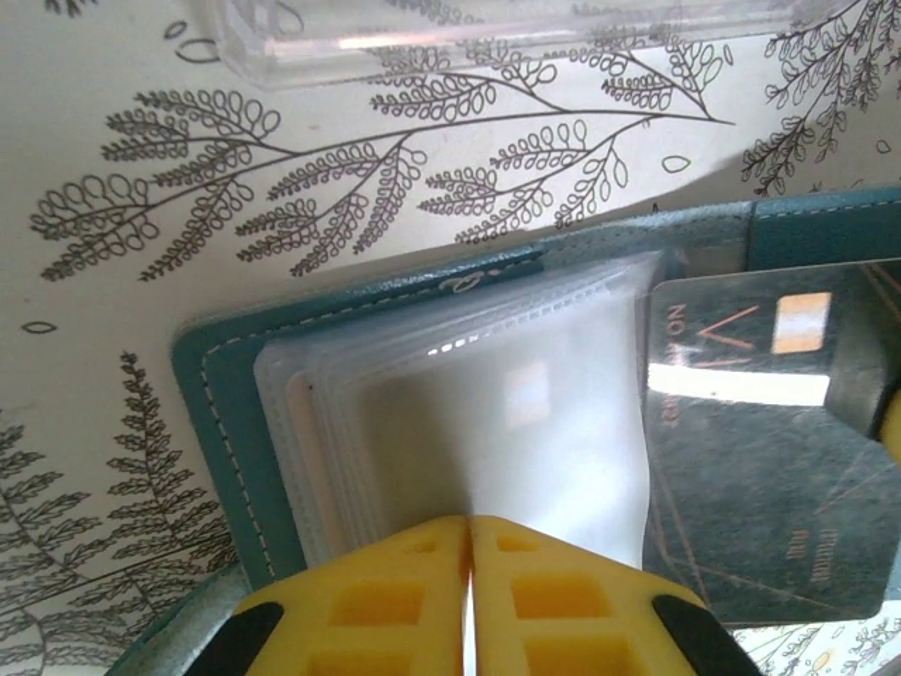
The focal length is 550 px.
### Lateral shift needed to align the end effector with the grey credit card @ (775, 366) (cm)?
5.6 cm right, roughly.

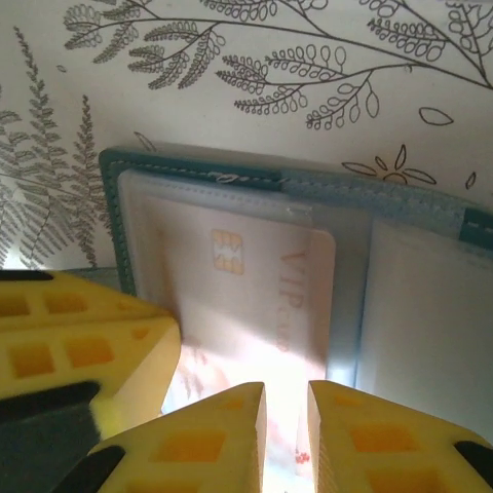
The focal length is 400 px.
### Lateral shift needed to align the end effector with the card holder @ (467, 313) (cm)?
3.7 cm right, roughly.

